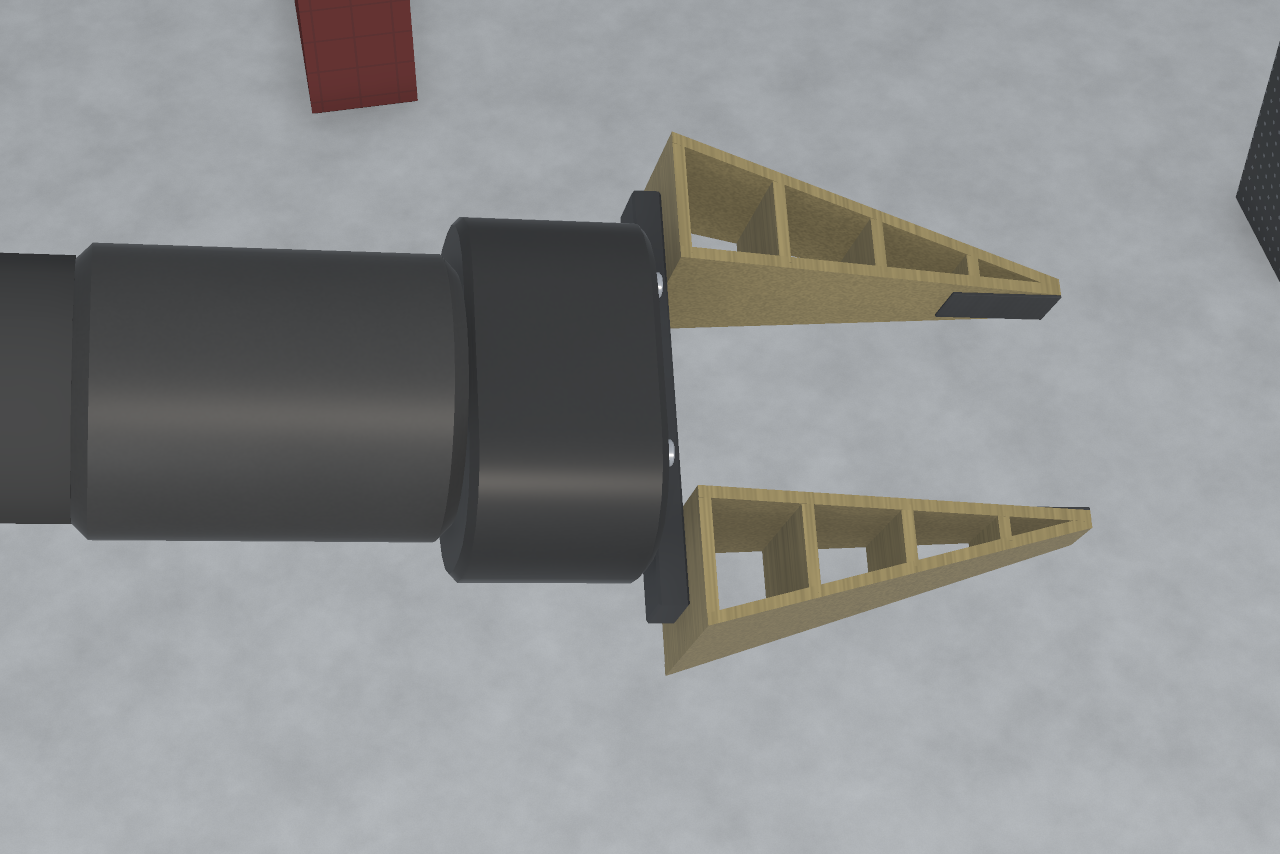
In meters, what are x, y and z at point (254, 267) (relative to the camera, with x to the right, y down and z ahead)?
(-0.070, -0.029, 0.425)

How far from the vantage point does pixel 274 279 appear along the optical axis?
1.386 feet

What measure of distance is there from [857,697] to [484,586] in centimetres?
30.6

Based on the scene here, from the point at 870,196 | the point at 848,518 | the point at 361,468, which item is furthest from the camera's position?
the point at 870,196

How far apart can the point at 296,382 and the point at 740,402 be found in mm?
1562

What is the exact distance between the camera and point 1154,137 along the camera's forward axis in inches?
86.19

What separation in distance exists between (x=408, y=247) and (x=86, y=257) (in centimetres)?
167.1

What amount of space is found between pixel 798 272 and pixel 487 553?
0.085m

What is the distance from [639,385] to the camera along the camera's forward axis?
43.1 centimetres

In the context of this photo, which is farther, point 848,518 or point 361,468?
point 848,518

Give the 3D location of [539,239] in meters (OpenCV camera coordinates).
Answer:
(-0.019, -0.035, 0.440)

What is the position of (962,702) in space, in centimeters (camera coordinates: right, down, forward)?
(24.5, 20.9, 177.5)

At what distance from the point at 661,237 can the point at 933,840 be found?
129.6 centimetres

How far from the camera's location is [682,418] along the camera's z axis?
1.957 m

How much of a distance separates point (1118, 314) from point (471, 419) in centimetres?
168.1

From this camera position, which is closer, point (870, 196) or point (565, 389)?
point (565, 389)

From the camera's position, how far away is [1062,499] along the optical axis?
1.905m

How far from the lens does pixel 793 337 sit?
2.018 m

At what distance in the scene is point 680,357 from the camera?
6.567 ft

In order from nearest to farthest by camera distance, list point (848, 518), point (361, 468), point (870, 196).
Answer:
point (361, 468) < point (848, 518) < point (870, 196)

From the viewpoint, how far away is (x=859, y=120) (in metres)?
2.200

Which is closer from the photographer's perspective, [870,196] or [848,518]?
[848,518]

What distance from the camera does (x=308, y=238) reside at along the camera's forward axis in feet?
6.858
